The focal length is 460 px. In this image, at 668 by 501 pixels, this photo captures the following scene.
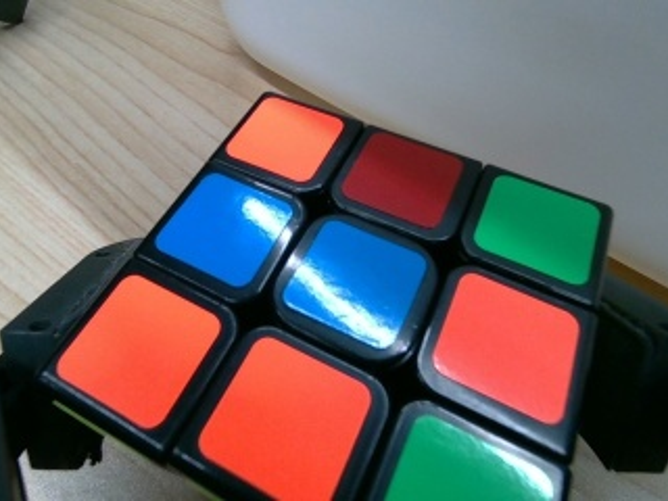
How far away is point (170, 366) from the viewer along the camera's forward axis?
0.06 metres

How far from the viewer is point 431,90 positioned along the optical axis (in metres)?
0.12

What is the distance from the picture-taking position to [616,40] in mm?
84

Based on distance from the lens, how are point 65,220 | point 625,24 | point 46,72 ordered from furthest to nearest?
1. point 46,72
2. point 65,220
3. point 625,24

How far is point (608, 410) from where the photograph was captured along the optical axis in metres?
0.08

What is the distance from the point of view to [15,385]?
2.59 inches

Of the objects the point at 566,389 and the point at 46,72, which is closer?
the point at 566,389

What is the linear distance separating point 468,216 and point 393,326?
0.02 m

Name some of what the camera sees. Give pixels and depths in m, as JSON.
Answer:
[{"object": "white bin", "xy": [527, 94], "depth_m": 0.101}]

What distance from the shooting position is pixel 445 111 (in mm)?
117

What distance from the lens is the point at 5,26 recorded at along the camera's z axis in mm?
175

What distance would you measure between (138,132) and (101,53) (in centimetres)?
5.0

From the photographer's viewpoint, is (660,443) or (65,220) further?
(65,220)

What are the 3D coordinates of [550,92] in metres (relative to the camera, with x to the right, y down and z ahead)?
(0.044, -0.032, 0.097)

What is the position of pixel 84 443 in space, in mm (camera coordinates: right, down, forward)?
(-43, 33, 74)

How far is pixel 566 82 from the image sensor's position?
94 mm

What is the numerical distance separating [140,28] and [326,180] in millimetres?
148

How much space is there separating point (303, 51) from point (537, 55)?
0.07 metres
